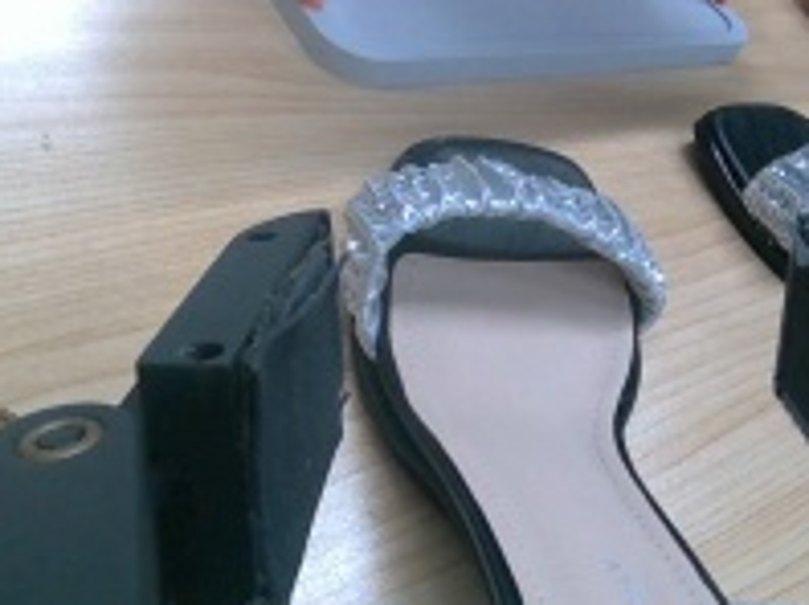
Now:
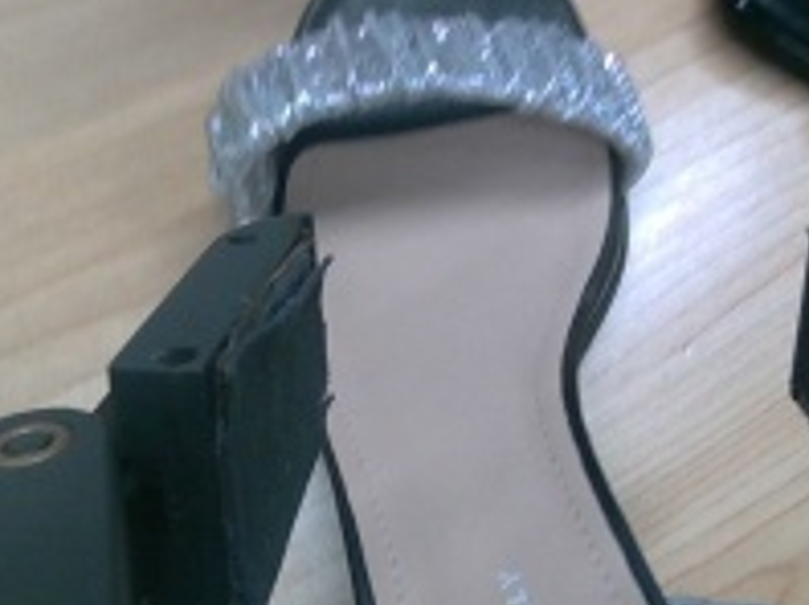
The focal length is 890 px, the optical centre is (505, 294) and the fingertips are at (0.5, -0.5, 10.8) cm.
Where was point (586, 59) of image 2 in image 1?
[613, 215]
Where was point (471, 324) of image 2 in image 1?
[540, 400]
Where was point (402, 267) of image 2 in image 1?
[485, 354]
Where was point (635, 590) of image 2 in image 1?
[705, 589]
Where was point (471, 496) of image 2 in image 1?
[570, 510]
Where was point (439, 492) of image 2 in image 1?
[543, 505]
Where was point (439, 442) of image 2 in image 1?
[535, 473]
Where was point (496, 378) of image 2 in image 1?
[566, 438]
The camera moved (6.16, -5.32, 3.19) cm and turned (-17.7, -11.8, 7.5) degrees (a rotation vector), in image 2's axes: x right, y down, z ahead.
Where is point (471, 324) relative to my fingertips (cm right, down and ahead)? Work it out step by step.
Same point in image 1: (540, 400)
Lens distortion: small
Corrected for the turn = (540, 400) rotated by (17.7, 11.8, -7.5) degrees = (726, 103)
Shift in x = 726 - 471 = 255 px
Pixels from centre = 726 - 505 = 221 px
Depth = (focal length * move right - pixels from centre * move ahead) / shift = (890 * 6.16 - 221 * 3.19) / 255 = (5482.4 - 704.99) / 255 = 4777.41 / 255 = 18.7 cm
Right of the camera = (x - centre x) * depth / focal length = (471 - 505) * 18.7 / 890 = -0.7 cm
Down from the camera = (y - centre y) * depth / focal length = (324 - 294) * 18.7 / 890 = 0.6 cm
Offset = (right, down, depth) - fingertips = (-0.7, 0.6, 18.7) - (0.5, -0.5, 10.8) = (-1.2, 1.1, 7.9) cm
Is that point where the fingertips would close? no
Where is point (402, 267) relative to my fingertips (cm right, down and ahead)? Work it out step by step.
Same point in image 1: (485, 354)
Lens distortion: small
Corrected for the turn = (485, 354) rotated by (17.7, 11.8, -7.5) degrees = (663, 63)
Shift in x = 663 - 402 = 261 px
Pixels from centre = 663 - 505 = 158 px
Depth = (focal length * move right - pixels from centre * move ahead) / shift = (890 * 6.16 - 158 * 3.19) / 261 = (5482.4 - 504.02) / 261 = 4978.38 / 261 = 19.1 cm
Right of the camera = (x - centre x) * depth / focal length = (402 - 505) * 19.1 / 890 = -2.2 cm
Down from the camera = (y - centre y) * depth / focal length = (267 - 294) * 19.1 / 890 = -0.6 cm
Offset = (right, down, depth) - fingertips = (-2.2, -0.6, 19.1) - (0.5, -0.5, 10.8) = (-2.7, -0.1, 8.3) cm
Is that point where the fingertips would close? no
